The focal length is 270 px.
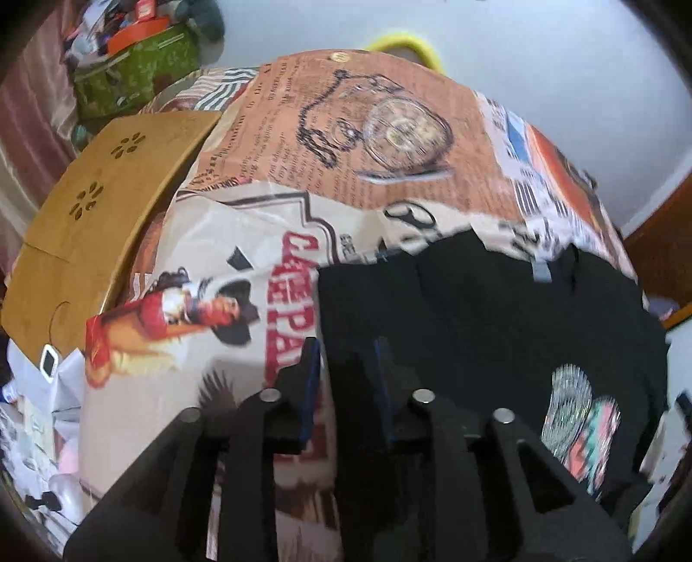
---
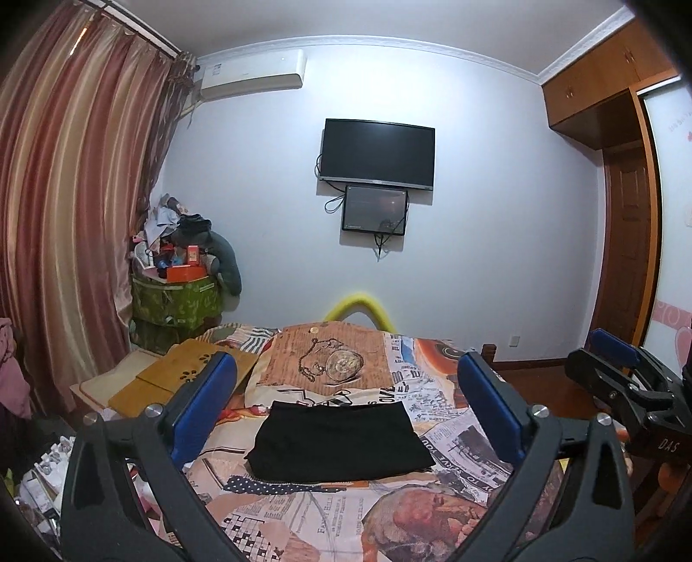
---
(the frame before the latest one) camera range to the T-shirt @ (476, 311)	0.177 m
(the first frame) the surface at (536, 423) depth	0.134 m
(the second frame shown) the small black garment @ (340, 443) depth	0.436 m
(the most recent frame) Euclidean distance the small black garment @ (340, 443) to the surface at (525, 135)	2.248 m
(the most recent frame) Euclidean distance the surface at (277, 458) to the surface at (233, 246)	1.647 m
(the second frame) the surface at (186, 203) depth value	1.735 m
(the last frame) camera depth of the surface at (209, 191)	1.712 m
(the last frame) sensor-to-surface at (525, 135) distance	1.494 m
